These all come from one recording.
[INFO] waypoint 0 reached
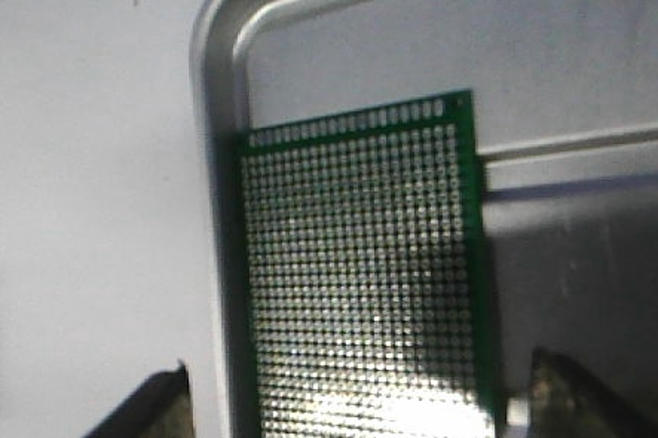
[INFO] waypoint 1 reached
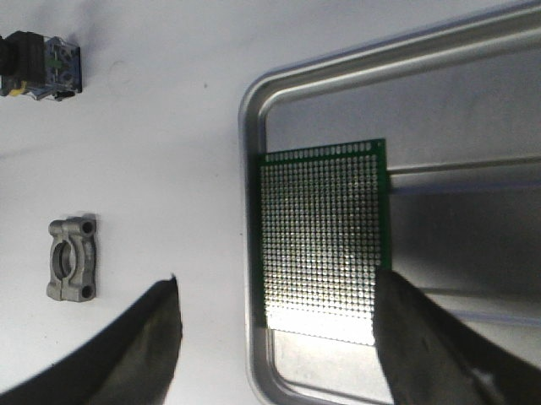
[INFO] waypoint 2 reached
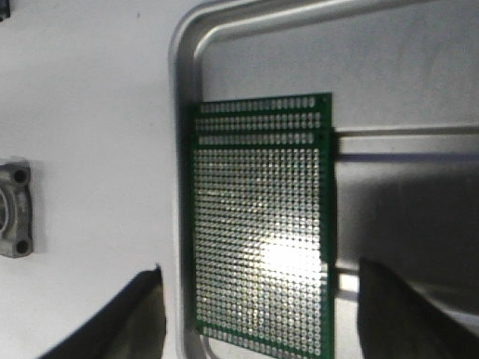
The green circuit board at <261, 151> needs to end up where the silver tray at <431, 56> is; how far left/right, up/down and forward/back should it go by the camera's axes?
4.5 cm to the right, 2.4 cm up and 3.6 cm back

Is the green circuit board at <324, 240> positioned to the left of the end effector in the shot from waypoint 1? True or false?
False

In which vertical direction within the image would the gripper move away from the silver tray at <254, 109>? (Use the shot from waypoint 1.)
Down

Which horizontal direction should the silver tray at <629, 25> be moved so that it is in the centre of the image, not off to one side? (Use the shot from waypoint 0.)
Left

